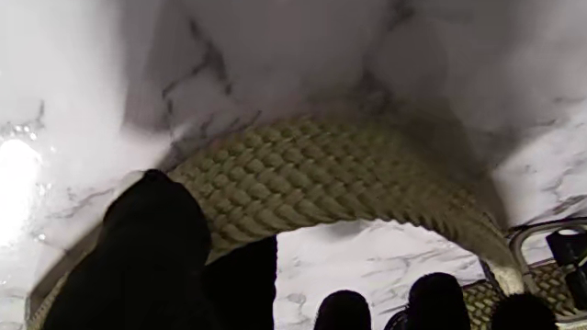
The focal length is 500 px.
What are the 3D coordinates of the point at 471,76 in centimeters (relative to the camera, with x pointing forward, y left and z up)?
(12.3, -4.4, 2.1)

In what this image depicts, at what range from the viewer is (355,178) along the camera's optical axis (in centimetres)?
11.1

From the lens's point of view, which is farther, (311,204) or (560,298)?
(560,298)

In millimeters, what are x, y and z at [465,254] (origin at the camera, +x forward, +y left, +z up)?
(216, -76, -40)

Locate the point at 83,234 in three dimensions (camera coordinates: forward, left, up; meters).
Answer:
(0.158, 0.065, -0.022)

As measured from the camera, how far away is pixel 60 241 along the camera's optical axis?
0.523 ft

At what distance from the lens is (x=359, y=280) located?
22.1 centimetres

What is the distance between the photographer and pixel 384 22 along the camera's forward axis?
0.349 feet

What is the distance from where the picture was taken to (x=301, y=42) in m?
0.108

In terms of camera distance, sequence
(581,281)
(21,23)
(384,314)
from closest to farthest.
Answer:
(21,23)
(581,281)
(384,314)

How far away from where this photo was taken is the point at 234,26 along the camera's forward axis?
0.337 ft

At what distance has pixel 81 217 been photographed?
0.149 m

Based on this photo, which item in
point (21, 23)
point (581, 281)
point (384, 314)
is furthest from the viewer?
point (384, 314)

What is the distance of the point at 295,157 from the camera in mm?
112

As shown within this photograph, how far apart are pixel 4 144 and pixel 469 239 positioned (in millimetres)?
114

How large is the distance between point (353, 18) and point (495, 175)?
86mm

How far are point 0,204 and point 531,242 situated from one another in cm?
19.9

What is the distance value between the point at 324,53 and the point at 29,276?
0.432ft

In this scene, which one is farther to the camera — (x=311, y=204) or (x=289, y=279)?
(x=289, y=279)

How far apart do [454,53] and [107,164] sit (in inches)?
3.53

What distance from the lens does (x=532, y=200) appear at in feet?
0.597

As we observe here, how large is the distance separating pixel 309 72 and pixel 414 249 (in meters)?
0.115

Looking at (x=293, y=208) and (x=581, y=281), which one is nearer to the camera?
(x=293, y=208)
